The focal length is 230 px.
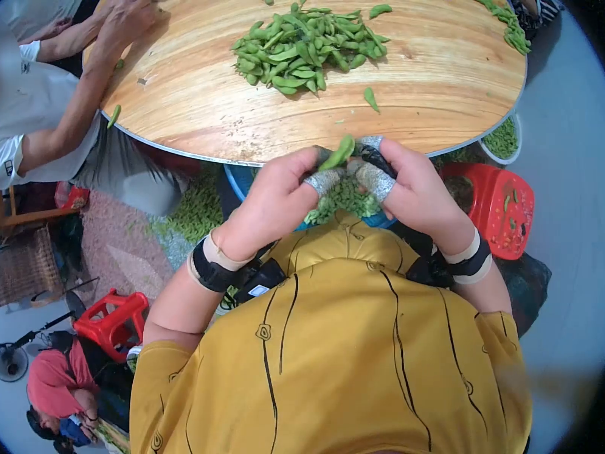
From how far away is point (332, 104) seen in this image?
0.879ft

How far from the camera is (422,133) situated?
27.2cm

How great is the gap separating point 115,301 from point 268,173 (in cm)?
170.8

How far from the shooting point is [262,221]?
0.203 metres

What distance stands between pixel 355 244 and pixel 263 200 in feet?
0.506

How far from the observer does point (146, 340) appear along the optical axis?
0.219 meters

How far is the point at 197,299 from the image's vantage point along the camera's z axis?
0.765 feet

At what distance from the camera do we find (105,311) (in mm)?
1130

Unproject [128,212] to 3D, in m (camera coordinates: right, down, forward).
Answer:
(-1.032, -0.083, 1.110)

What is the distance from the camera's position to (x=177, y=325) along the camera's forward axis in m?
0.234

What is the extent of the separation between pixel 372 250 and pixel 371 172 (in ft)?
0.421

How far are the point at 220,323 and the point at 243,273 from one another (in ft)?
0.208

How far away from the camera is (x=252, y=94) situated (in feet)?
0.882

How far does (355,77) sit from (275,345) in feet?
1.057

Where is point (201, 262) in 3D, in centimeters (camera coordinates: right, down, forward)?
(-10.2, 3.7, 22.0)

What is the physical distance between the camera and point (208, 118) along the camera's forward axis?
0.278 metres

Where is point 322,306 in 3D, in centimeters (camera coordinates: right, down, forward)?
(1.8, 7.0, 19.9)
